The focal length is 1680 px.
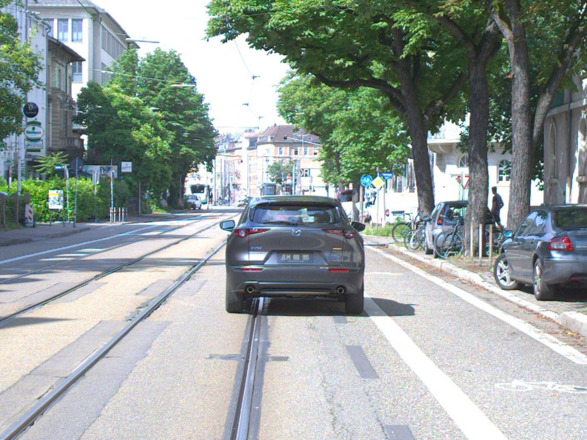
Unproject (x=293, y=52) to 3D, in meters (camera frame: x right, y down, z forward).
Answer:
(0.00, -5.06, 51.08)

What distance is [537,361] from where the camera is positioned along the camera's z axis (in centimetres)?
1663

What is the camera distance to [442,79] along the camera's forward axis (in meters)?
51.5

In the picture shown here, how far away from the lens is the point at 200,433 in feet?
35.6

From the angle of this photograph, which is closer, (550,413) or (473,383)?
(550,413)

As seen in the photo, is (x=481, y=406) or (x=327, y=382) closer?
(x=481, y=406)

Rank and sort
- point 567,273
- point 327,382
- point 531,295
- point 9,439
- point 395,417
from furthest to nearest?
1. point 531,295
2. point 567,273
3. point 327,382
4. point 395,417
5. point 9,439

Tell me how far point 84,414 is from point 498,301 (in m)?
14.9

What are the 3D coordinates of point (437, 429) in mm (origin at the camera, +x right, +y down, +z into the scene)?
(970, 1398, 11249)

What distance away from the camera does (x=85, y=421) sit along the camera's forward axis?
1146cm

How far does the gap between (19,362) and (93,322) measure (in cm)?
460

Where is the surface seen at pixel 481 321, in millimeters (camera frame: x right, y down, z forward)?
(2398, 1280, 21343)

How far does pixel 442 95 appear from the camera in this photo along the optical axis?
52.2m

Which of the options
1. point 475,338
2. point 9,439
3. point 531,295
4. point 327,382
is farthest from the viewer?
point 531,295

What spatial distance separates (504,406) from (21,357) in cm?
519

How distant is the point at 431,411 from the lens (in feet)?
39.6

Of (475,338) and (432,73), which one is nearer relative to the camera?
(475,338)

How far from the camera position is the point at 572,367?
1617 centimetres

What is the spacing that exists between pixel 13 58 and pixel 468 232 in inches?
817

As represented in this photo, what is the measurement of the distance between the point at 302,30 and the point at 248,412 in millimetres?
39131

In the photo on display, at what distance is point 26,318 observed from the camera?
20.5 m

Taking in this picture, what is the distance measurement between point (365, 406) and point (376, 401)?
0.37 m

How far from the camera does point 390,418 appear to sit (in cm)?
1168
